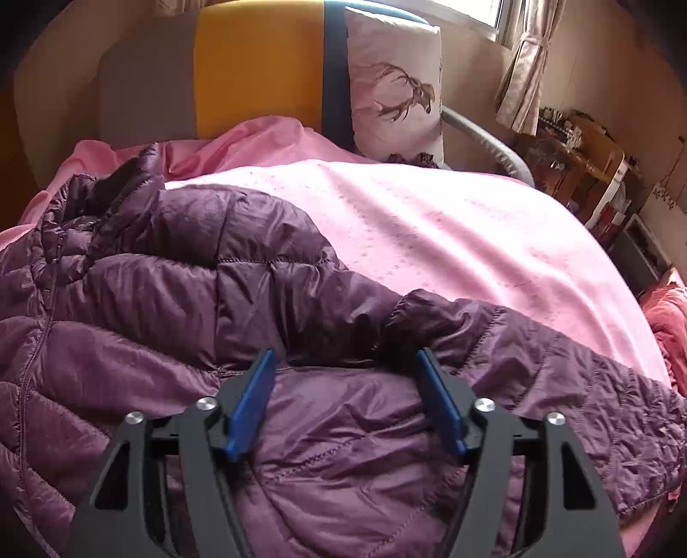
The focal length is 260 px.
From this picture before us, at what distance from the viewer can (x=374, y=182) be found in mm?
229

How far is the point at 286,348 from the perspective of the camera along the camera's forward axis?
12.2cm

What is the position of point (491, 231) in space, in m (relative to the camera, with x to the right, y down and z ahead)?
(0.131, -0.050, 0.205)

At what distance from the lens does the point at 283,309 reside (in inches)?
4.80

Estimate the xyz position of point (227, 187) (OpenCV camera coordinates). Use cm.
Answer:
(-7.4, -6.4, 15.0)

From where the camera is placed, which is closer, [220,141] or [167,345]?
[167,345]

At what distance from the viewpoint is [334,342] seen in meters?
0.119

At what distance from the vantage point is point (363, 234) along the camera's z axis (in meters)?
0.185

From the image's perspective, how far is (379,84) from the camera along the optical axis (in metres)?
0.547

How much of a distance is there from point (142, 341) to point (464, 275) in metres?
0.202

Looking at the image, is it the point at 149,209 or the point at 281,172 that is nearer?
the point at 149,209

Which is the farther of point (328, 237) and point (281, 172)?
point (281, 172)

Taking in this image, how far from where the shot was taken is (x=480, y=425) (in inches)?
2.58

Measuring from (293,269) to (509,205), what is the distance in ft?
0.831

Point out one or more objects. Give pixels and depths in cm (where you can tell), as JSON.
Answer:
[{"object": "headboard", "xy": [258, 65]}, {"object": "pink blanket", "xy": [451, 241], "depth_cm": 18.9}]

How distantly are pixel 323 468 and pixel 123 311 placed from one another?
5.06 inches

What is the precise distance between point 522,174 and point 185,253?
0.666m

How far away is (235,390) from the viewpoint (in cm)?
8.1
